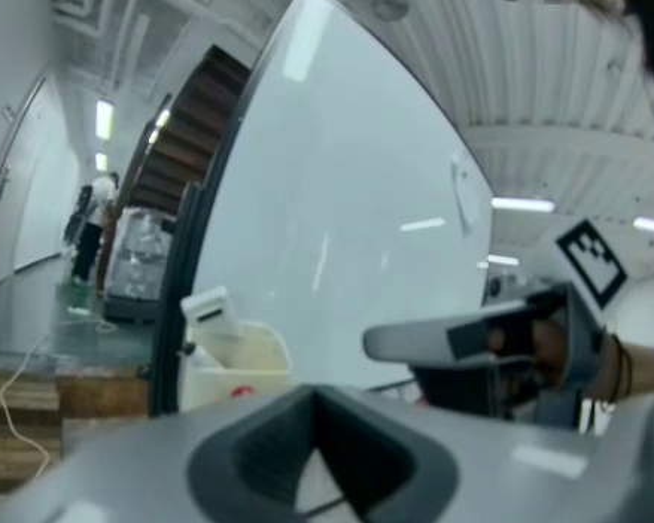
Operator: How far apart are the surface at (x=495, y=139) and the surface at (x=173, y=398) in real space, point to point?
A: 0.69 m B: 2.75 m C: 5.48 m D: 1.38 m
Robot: B
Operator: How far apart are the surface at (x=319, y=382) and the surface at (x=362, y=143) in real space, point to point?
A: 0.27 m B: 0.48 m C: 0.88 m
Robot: B
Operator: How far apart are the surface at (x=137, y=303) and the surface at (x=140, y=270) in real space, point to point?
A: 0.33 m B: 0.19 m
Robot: A
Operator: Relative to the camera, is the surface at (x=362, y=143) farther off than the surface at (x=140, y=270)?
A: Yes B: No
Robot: B
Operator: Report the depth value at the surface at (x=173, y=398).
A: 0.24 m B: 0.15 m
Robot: A
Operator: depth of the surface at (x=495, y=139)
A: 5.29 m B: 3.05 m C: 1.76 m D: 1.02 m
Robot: C
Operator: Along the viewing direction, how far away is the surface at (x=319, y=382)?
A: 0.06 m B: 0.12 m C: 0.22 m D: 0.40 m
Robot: D
